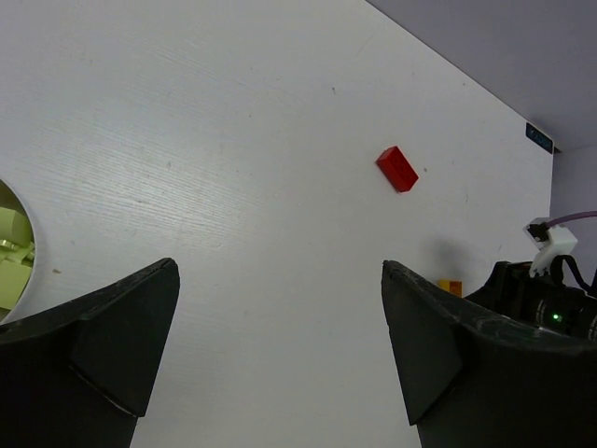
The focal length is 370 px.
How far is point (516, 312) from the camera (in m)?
0.455
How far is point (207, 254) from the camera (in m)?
0.416
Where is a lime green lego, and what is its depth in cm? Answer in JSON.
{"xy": [15, 226], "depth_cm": 25.7}
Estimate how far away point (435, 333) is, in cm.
9.3
